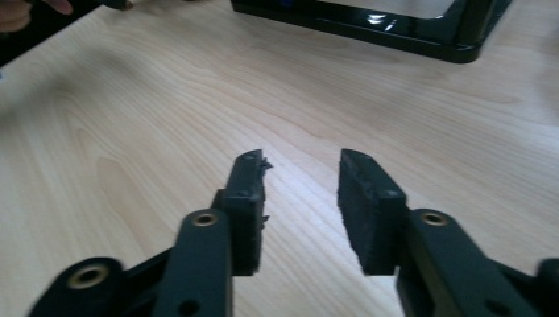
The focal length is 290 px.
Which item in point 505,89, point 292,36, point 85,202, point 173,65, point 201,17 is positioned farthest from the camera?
point 201,17

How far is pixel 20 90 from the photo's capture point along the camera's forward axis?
0.362m

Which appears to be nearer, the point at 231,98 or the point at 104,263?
the point at 104,263

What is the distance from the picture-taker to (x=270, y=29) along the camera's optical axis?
0.299 m

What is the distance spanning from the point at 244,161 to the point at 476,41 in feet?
0.674

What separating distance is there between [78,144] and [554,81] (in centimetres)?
38.1

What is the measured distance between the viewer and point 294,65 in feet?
0.845

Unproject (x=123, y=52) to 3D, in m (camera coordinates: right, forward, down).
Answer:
(-0.192, 0.352, -0.133)

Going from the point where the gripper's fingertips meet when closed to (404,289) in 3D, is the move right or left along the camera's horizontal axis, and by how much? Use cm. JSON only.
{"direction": "right", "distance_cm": 2.2}

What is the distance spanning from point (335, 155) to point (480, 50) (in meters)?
0.134

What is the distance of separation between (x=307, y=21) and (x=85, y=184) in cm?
25.0

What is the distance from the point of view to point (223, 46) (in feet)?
0.993

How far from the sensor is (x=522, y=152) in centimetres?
16.4

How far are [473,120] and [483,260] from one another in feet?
0.521

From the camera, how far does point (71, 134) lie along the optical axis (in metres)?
0.283

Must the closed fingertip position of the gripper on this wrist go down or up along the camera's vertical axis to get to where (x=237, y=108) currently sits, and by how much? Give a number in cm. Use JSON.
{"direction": "up", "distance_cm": 5.1}

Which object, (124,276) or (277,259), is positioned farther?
(277,259)

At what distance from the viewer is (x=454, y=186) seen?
163 mm

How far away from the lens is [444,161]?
17.3 cm

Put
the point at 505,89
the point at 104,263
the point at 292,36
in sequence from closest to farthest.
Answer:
the point at 104,263 < the point at 505,89 < the point at 292,36

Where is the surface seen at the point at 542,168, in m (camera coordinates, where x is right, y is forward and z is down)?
(0.146, 0.157, 0.005)

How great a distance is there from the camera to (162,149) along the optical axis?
0.781 feet

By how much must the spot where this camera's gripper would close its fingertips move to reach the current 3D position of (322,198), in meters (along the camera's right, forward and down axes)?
(0.019, 0.066, 0.016)

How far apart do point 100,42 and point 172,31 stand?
0.370 ft

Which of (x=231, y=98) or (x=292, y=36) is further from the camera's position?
(x=292, y=36)

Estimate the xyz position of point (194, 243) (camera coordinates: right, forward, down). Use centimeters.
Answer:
(-1.8, 6.3, 1.9)

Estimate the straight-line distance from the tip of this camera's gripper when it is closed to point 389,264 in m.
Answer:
0.045
